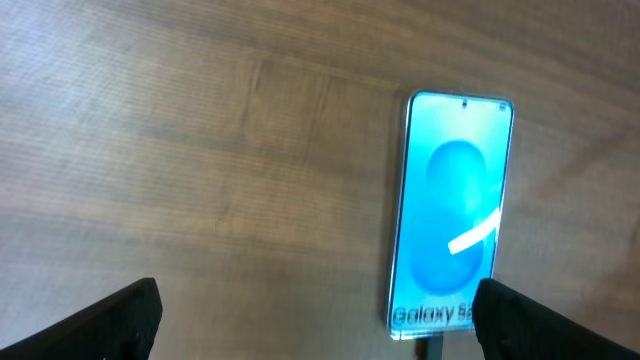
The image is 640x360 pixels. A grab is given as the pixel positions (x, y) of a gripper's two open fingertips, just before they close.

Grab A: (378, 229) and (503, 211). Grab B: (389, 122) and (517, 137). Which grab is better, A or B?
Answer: A

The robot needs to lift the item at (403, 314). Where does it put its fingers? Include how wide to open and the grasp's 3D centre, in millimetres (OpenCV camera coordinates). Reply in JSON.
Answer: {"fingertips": [[377, 220], [504, 221]], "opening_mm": 90, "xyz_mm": [77, 25, 200]}

